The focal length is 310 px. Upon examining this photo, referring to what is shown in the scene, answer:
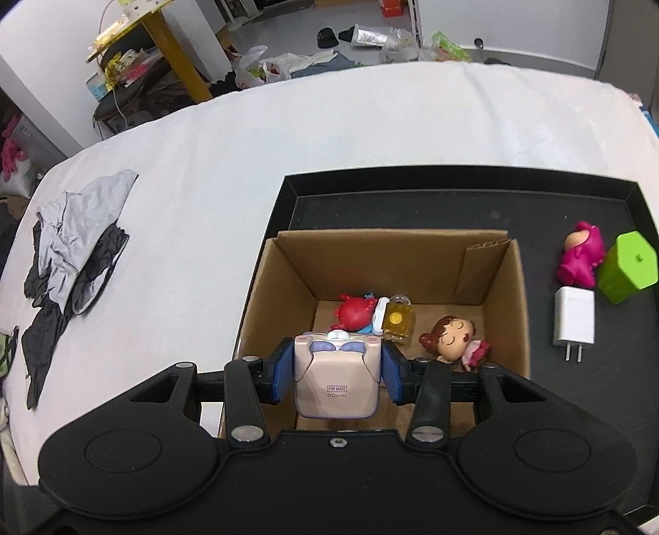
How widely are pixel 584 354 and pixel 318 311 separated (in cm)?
24.5

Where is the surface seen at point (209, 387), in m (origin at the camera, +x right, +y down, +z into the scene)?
(-0.040, 0.036, 0.085)

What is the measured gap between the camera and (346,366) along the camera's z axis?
0.126 meters

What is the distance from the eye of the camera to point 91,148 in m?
0.697

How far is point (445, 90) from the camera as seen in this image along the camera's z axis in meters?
0.377

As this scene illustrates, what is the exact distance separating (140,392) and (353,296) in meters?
0.193

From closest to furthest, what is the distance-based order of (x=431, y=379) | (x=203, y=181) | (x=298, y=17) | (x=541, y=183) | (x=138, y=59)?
(x=431, y=379) → (x=541, y=183) → (x=203, y=181) → (x=138, y=59) → (x=298, y=17)

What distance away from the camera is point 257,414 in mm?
64

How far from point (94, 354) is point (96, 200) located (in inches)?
13.03

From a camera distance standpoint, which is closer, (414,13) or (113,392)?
(113,392)

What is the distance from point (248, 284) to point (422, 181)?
21.1 centimetres

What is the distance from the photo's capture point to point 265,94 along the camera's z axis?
0.486m

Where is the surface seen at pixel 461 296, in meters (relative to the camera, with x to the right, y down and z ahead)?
(0.094, 0.019, 0.222)

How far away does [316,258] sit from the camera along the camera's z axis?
0.212 metres

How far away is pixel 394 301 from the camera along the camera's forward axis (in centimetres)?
23.5

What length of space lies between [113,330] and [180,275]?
14.5 centimetres

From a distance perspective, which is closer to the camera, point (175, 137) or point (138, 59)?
point (175, 137)

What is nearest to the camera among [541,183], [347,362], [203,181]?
[347,362]

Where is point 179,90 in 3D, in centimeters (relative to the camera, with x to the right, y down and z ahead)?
(-82.0, -93.3, 122.6)

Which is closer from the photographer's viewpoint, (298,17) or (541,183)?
(541,183)

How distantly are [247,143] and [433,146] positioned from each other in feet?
0.895

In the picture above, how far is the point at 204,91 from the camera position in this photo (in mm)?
1039

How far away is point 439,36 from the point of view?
3.174ft
